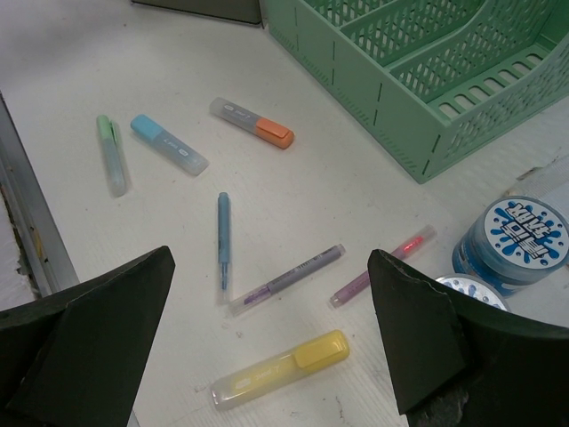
[request] I'd like to know the distance between the yellow highlighter at x=284, y=367 and the point at x=198, y=185.
[A] 9.6 centimeters
[B] 32.2 centimeters
[C] 21.5 centimeters
[D] 14.4 centimeters
[reply] [C] 21.5 centimeters
[request] Let me know the depth of the point at x=79, y=290.
[A] 13.6 centimeters
[B] 19.1 centimeters
[C] 9.7 centimeters
[reply] [C] 9.7 centimeters
[request] please estimate depth for the yellow highlighter at x=284, y=367
[A] 73.5 centimeters
[B] 28.3 centimeters
[C] 17.6 centimeters
[D] 45.6 centimeters
[reply] [B] 28.3 centimeters
[request] How far does the point at x=201, y=359 lie from the point of view of this shot?
[A] 5.6 centimeters
[B] 17.3 centimeters
[C] 30.4 centimeters
[D] 9.8 centimeters
[reply] [C] 30.4 centimeters
[request] What's the distance from my viewpoint to the point at x=64, y=265?
[A] 36.3 centimeters
[B] 171.8 centimeters
[C] 78.9 centimeters
[reply] [A] 36.3 centimeters
